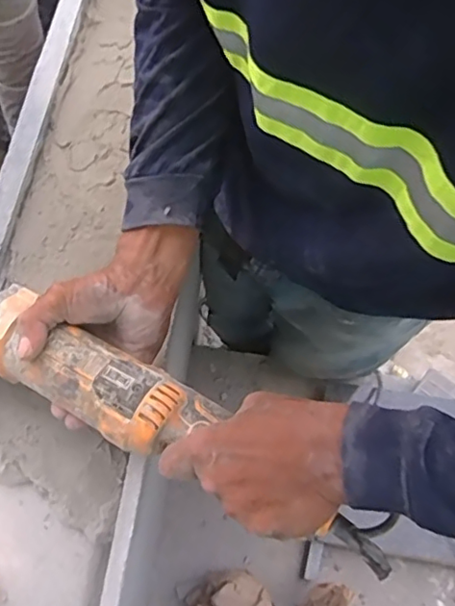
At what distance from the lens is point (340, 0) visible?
24.5 cm

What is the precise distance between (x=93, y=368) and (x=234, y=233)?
18.9cm

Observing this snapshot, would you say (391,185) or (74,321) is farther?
(74,321)

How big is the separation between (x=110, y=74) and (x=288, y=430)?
1.717ft

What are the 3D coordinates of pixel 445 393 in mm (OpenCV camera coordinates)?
(337, 145, 928)

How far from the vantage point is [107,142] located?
658mm

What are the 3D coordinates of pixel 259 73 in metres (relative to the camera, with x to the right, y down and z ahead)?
(0.015, -0.120, 0.314)

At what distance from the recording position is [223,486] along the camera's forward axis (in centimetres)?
36.5

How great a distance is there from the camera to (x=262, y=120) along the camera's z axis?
1.150 feet

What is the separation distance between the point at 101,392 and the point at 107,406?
0.01 m

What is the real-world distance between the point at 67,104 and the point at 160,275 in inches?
13.24

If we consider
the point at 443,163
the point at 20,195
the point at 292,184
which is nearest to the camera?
the point at 443,163

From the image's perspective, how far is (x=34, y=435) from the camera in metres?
0.50

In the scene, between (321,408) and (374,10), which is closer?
(374,10)

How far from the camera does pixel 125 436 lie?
1.347ft

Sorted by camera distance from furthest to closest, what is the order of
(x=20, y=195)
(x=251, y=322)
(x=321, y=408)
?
1. (x=251, y=322)
2. (x=20, y=195)
3. (x=321, y=408)

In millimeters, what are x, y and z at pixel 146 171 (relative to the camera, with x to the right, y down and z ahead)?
(-62, -98, 435)

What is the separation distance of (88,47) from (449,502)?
0.66m

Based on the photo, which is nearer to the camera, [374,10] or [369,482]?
[374,10]

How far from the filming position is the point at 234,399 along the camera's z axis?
930mm

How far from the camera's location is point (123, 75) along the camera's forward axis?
69.7 cm

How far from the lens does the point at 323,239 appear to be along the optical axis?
16.37 inches

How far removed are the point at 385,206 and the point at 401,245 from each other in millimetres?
25
